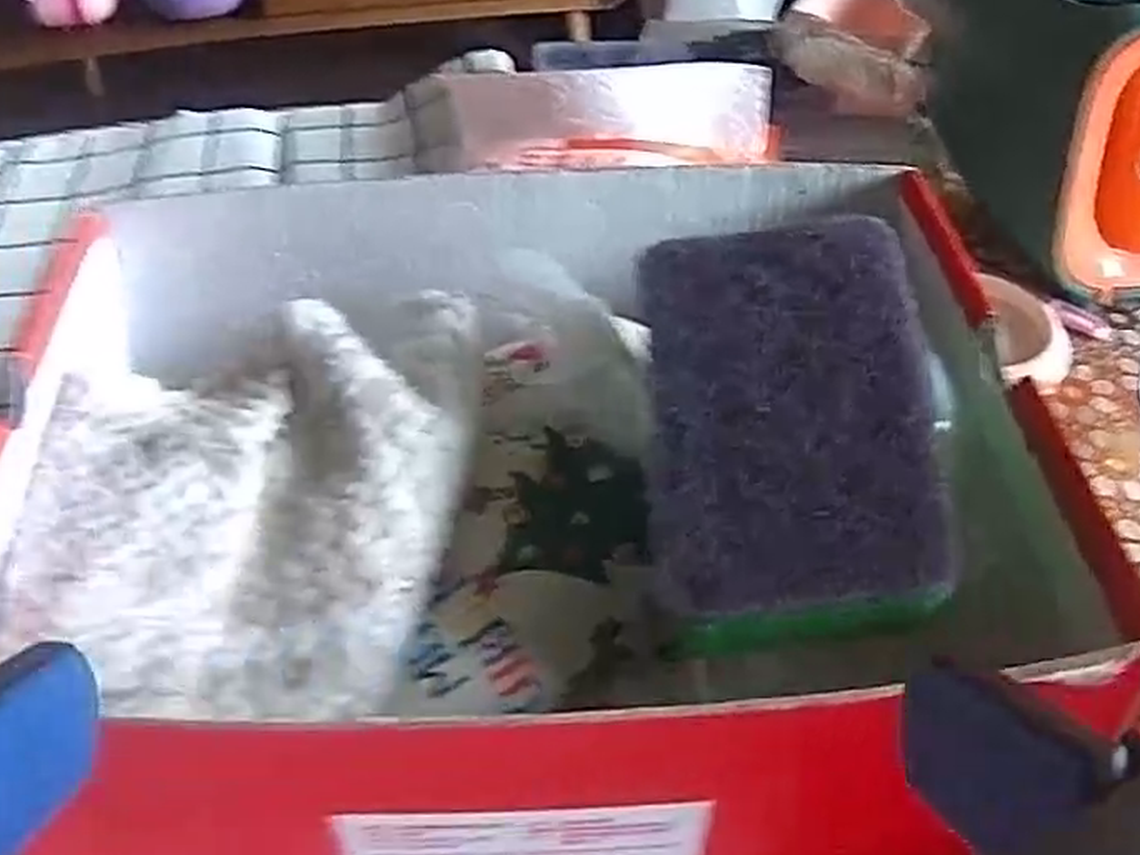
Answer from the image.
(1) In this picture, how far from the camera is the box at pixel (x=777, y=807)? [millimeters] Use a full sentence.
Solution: The distance from the camera to the box at pixel (x=777, y=807) is 248 mm.
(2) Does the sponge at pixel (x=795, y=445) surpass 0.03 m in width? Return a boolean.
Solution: true
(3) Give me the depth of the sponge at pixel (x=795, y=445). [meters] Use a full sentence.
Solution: Along the camera's viewing axis, the sponge at pixel (x=795, y=445) is 0.283 m out.
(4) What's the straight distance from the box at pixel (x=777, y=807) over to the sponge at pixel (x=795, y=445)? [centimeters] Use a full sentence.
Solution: Measured in 3D, the distance from the box at pixel (x=777, y=807) to the sponge at pixel (x=795, y=445) is 8.3 cm.
